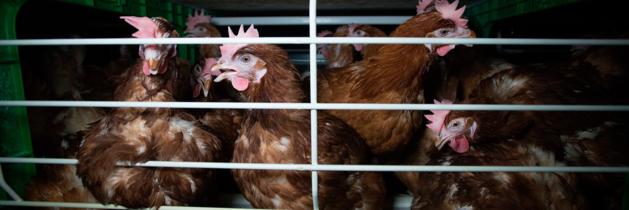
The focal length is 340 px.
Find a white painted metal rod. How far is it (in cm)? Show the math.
Pixel: (306, 19)
Edges: (212, 21), (410, 17)
Size in the image = sqrt((410 - 212)**2 + (21 - 17)**2) = 198 px
Actual size ~ 37.0 cm
Distance from the camera = focal length * actual size / size in the image = 340 * 37.0 / 198 = 63.5 cm
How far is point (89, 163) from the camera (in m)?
0.343
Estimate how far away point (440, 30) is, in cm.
43.6
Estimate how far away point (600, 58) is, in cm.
51.4
